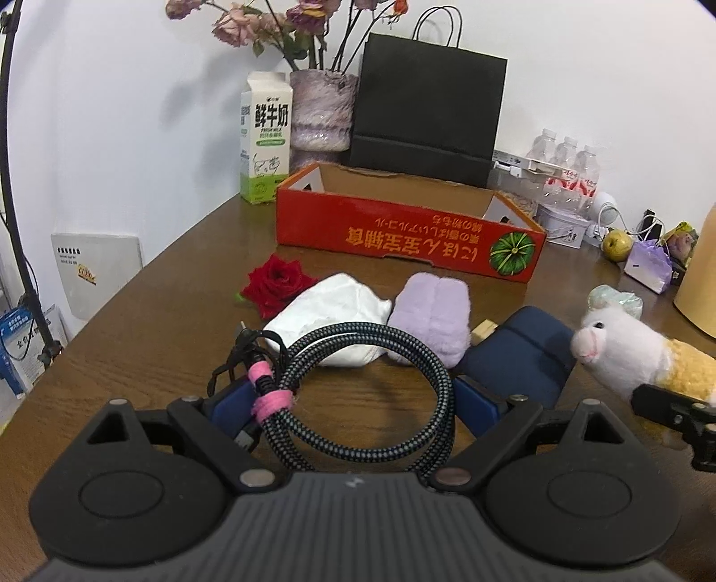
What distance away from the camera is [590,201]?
61.3 centimetres

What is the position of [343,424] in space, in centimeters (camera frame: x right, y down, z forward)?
(-0.8, 7.4, 18.8)

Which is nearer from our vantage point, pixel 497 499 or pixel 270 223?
pixel 497 499

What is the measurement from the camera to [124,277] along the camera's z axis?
806 mm

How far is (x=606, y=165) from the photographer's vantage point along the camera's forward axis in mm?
608

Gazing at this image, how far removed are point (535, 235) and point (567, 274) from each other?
15.7cm

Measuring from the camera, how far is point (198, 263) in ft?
1.117

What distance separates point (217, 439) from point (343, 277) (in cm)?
23.3

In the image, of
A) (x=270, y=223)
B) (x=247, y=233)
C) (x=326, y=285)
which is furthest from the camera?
(x=270, y=223)

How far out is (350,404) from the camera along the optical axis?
0.201 metres

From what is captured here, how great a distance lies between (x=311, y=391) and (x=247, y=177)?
0.440 meters

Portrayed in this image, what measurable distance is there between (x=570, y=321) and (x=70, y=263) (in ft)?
4.151

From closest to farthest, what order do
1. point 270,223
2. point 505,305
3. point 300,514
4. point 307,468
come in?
point 300,514 → point 307,468 → point 505,305 → point 270,223

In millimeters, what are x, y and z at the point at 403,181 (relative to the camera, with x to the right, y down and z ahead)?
(83, -203, 554)

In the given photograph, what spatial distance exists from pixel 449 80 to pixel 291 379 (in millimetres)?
560

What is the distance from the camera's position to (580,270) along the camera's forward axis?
47.1 cm

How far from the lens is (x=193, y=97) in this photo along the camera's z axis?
581 mm

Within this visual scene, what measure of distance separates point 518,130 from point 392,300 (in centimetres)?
56.6

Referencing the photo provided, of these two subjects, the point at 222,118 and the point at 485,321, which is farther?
the point at 222,118

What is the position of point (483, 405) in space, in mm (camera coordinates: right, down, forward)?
(47, 39, 112)

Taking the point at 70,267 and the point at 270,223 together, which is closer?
the point at 270,223

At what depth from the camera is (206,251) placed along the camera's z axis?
0.368 meters

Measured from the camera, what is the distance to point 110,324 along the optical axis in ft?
0.758
